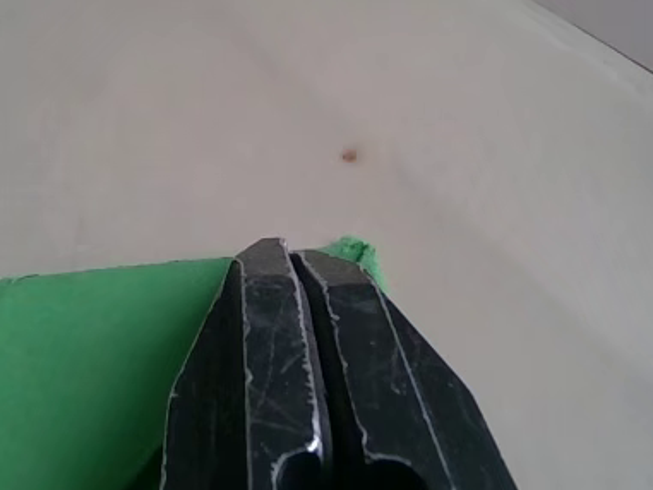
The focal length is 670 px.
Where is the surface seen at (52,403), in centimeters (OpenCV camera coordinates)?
(-3.9, 2.2, 9.3)

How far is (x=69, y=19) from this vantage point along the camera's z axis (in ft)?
0.455

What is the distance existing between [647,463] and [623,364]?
1.4cm

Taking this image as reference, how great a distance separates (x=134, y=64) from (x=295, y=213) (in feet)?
0.163

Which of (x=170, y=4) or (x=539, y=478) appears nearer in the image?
(x=539, y=478)

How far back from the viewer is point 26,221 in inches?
4.36

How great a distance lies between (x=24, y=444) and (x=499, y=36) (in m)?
0.116

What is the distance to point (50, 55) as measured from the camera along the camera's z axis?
0.439 ft

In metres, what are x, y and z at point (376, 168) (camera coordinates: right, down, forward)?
(0.009, -0.014, 0.123)

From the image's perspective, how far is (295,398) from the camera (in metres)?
0.063

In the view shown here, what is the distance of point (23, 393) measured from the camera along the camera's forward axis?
93 millimetres

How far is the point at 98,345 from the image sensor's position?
0.325 feet

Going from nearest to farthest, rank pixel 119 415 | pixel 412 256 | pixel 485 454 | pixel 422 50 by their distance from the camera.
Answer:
pixel 485 454, pixel 119 415, pixel 412 256, pixel 422 50

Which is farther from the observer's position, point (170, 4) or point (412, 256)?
point (170, 4)

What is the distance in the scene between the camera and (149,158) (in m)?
0.122

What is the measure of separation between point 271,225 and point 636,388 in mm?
60

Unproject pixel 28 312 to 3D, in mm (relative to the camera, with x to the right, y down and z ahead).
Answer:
(-47, 11, 103)

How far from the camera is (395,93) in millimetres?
133

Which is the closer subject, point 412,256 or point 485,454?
point 485,454

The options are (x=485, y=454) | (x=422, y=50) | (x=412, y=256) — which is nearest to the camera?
(x=485, y=454)

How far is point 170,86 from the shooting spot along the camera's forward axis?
0.131 m

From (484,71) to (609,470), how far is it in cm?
7.6
